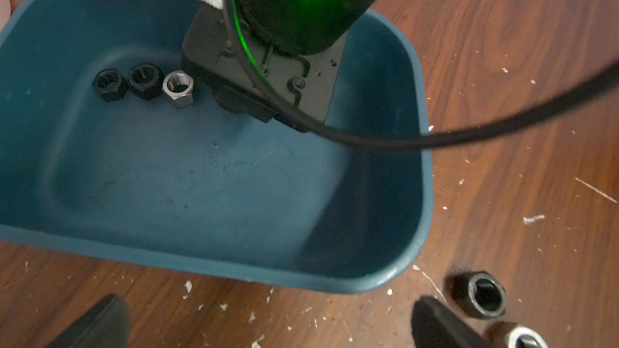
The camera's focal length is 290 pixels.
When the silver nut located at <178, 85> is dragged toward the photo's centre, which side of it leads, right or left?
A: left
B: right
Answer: B
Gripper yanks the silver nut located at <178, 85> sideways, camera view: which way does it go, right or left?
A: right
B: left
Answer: A
